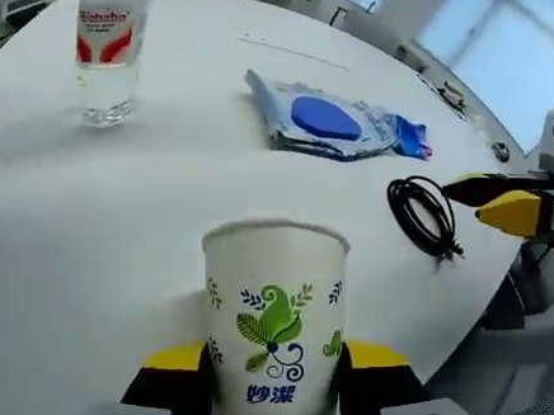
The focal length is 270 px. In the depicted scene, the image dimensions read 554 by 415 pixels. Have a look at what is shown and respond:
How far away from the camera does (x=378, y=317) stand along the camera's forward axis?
18.4cm

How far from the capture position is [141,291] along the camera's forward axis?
0.131 m

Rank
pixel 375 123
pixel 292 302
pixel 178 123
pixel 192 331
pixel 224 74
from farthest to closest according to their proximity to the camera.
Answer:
1. pixel 375 123
2. pixel 224 74
3. pixel 178 123
4. pixel 192 331
5. pixel 292 302

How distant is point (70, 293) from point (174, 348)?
0.247 feet

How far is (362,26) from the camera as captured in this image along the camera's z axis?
4.260 ft

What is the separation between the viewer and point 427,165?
415mm

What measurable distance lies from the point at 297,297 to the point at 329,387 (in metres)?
0.042

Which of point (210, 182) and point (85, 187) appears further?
point (210, 182)

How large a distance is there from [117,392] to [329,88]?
0.477 m

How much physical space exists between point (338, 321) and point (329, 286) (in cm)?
1.7

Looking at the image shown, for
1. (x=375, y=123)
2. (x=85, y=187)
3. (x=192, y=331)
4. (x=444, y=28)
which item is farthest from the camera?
(x=444, y=28)

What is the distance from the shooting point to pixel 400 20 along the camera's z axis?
2.263 m

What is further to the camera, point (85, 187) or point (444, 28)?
point (444, 28)

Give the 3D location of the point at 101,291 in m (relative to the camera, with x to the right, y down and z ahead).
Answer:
(-0.097, 0.044, 0.120)

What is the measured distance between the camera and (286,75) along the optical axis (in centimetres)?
38.4

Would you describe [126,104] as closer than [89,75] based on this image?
No

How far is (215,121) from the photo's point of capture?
244 mm

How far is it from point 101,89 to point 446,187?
0.280 meters

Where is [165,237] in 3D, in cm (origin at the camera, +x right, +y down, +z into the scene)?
(-6.9, 1.8, 15.6)

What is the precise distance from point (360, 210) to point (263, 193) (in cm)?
10.0

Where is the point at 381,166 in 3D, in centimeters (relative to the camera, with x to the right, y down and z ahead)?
(13.5, -5.4, 32.7)

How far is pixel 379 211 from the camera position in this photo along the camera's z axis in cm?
26.6

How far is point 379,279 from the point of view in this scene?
8.21 inches
